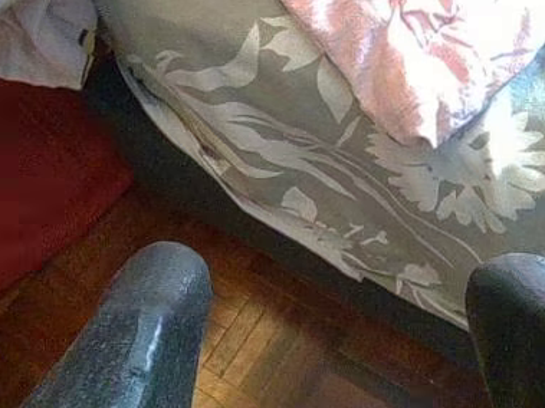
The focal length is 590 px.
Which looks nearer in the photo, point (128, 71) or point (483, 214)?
point (483, 214)

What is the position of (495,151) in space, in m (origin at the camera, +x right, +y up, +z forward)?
(0.128, 0.029, 0.327)

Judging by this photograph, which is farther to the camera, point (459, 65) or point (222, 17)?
point (222, 17)

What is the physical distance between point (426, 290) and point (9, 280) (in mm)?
528

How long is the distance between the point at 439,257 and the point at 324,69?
170 millimetres

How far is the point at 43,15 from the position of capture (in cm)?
43.5

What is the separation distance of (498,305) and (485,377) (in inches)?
0.59

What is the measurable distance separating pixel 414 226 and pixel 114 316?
0.36m

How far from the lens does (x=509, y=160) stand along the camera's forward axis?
1.068 feet

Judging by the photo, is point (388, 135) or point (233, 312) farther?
point (233, 312)

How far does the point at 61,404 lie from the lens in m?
0.06

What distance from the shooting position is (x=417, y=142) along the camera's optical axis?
31.8 centimetres

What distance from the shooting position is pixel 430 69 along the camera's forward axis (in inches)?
12.35

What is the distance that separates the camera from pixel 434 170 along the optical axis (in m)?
0.35

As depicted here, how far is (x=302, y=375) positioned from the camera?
2.217ft

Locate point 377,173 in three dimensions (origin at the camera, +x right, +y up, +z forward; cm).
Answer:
(7.2, 2.0, 39.2)

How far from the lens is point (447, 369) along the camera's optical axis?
664 millimetres
